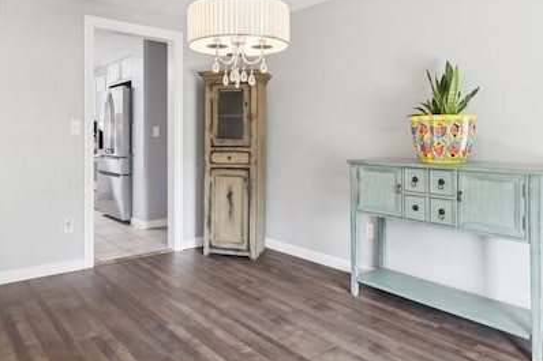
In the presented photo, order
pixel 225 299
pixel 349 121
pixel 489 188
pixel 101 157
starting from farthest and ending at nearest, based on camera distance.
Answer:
pixel 101 157, pixel 349 121, pixel 225 299, pixel 489 188

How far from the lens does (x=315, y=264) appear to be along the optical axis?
157 inches

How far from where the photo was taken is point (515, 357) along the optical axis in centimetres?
246

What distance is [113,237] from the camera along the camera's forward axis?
189 inches

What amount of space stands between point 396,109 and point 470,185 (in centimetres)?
98

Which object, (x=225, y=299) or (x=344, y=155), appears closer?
(x=225, y=299)

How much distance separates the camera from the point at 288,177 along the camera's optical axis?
14.0ft

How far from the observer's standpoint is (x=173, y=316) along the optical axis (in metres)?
2.80

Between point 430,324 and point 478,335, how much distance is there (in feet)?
0.84

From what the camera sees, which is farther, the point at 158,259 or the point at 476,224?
the point at 158,259

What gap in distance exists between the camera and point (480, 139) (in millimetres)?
2919

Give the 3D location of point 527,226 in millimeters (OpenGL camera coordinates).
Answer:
(1315, -229, -2376)

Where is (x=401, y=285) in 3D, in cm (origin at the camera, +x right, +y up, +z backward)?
(89, -71, -313)

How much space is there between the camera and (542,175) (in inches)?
91.1

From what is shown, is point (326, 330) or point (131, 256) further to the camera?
point (131, 256)

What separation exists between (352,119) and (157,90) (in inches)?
103

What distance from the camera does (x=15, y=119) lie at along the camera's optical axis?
3221 millimetres

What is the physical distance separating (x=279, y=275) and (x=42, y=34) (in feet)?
9.11

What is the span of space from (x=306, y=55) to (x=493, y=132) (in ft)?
5.87

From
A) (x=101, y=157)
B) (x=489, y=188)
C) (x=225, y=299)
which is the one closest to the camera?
(x=489, y=188)

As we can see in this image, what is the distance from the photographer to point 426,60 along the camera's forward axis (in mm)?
3139

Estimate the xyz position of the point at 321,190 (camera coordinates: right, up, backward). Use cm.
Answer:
(44, -7, -397)

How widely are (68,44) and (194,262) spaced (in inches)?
86.9
